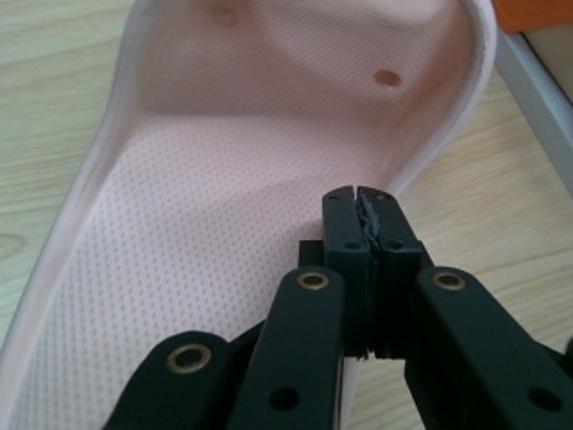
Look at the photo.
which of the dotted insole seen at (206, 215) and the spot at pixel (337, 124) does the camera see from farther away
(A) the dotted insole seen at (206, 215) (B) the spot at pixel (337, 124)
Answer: B
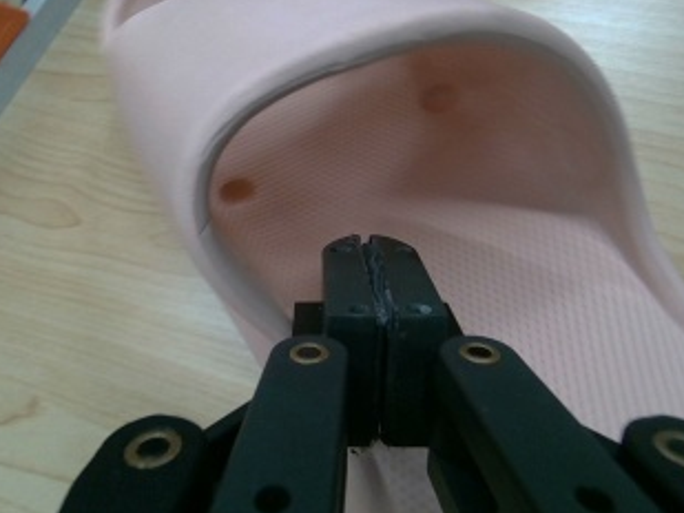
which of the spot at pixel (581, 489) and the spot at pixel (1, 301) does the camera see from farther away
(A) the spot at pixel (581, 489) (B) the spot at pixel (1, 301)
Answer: B
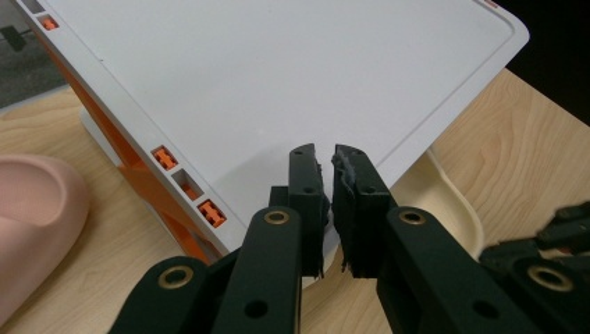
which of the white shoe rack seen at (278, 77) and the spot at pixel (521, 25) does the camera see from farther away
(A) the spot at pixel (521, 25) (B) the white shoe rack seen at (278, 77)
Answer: A
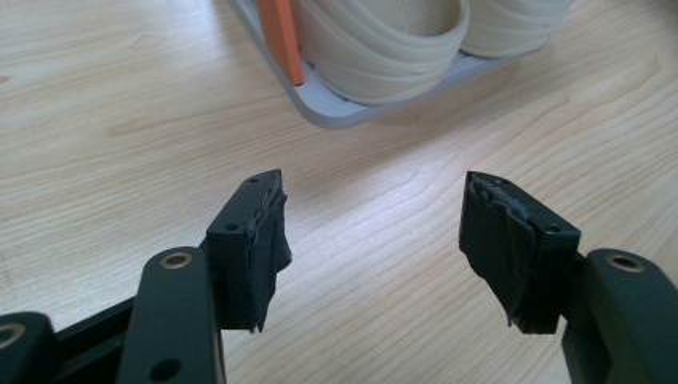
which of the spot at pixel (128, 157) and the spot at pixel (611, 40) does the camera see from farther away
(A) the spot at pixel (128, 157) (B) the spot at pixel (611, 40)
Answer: B
